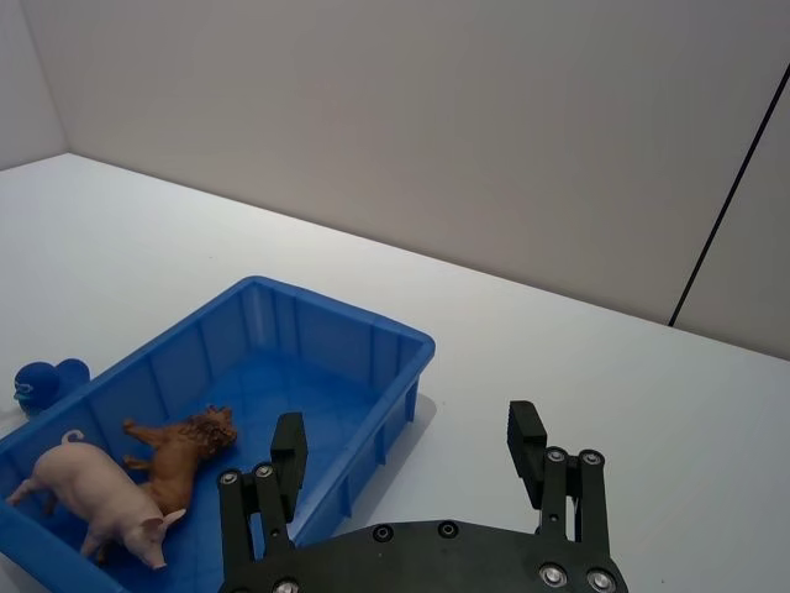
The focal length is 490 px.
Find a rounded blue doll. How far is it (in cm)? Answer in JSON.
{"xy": [45, 381], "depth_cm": 35.6}
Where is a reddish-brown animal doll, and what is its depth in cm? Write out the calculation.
Position in the image: (185, 446)
Opposite edges: (176, 423), (189, 505)
Span in pixels = sqrt((189 - 176)**2 + (505 - 423)**2) = 83 px
Real span ~ 5.4 cm
Distance = focal length * real span / span in pixels = 490 * 5.4 / 83 = 31.9 cm
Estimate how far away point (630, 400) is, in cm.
41.2
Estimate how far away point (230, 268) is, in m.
0.552
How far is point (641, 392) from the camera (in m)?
0.420
